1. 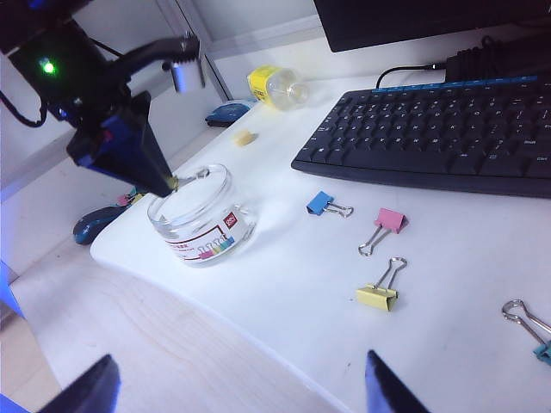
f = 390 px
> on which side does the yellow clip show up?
right
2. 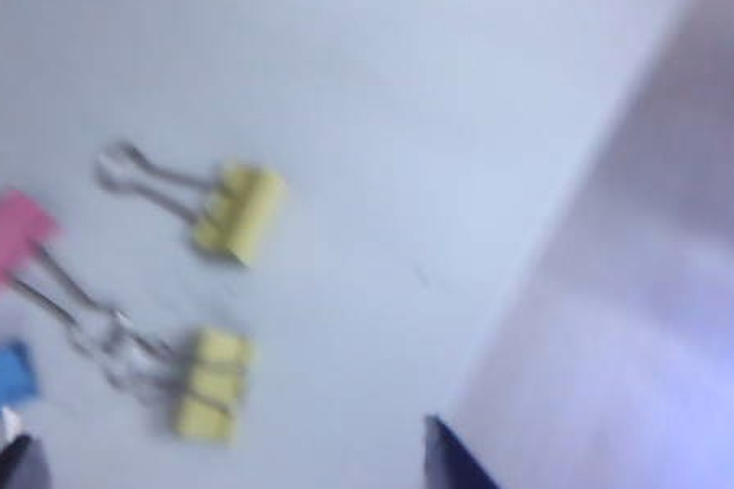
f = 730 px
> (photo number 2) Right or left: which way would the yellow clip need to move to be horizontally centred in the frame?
right
